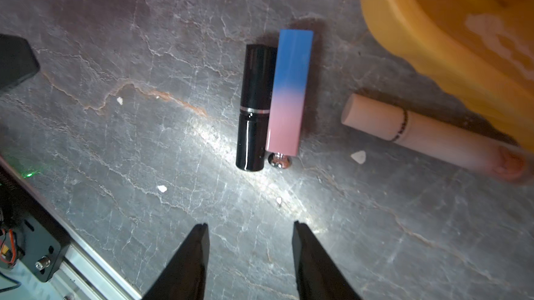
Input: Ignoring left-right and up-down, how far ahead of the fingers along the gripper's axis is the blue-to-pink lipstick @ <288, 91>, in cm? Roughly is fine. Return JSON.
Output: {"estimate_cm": 5}
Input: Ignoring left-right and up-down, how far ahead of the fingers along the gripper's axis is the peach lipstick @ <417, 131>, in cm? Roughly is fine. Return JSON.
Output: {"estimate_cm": 3}
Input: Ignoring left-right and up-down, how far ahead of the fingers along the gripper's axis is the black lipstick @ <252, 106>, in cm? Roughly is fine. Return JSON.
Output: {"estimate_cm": 6}
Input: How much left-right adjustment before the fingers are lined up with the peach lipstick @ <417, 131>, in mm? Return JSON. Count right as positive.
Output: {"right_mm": 90}
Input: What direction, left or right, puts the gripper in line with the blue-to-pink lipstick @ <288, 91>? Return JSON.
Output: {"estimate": "right"}
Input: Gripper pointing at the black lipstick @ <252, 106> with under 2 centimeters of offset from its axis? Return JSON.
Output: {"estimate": false}
